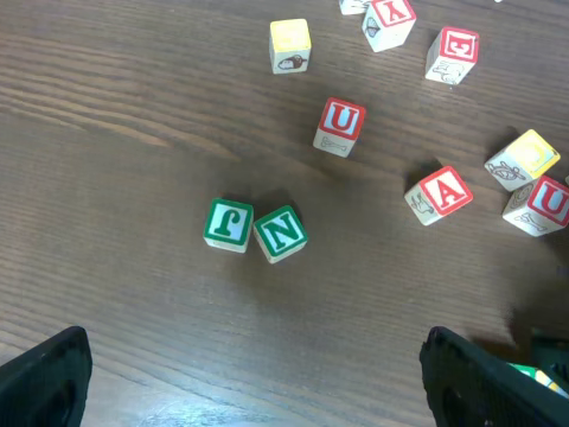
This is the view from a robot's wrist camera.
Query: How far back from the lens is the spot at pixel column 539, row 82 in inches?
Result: Around 13.9 in
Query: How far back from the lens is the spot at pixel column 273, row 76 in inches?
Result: Around 13.3 in
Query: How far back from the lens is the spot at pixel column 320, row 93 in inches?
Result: Around 13.2 in
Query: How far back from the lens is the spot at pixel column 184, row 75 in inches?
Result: Around 13.0 in
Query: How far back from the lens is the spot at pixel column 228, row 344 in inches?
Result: Around 10.8 in
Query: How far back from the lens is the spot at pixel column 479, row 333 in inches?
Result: Around 11.4 in
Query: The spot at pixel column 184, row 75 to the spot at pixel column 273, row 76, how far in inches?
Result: Around 3.1 in
